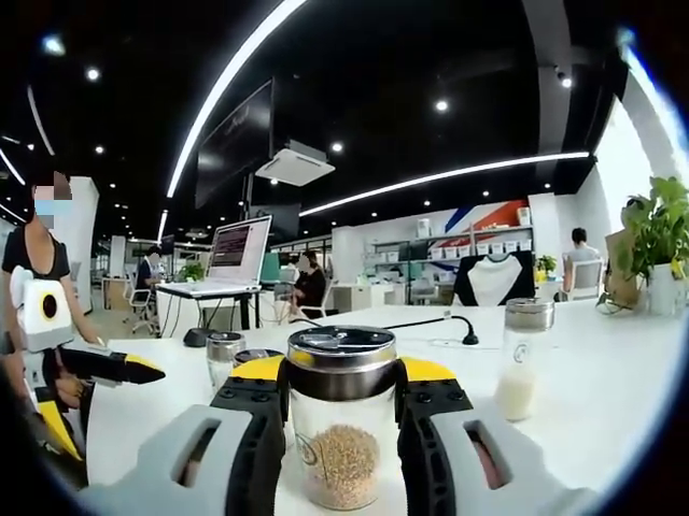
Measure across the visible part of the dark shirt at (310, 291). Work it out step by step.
Actual size ≈ 34.4 cm
Edges: (310, 274), (310, 305)
Apparent size = 305 - 274 = 31 px
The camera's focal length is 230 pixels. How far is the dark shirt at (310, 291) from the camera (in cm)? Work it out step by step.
Distance = focal length * actual size / apparent size = 230 * 34.4 / 31 = 255.2 cm
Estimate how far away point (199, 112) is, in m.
1.624
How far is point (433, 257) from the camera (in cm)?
495.6
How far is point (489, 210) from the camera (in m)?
4.265
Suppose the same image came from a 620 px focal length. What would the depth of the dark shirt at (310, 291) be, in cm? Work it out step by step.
Distance = focal length * actual size / apparent size = 620 * 34.4 / 31 = 688.0 cm
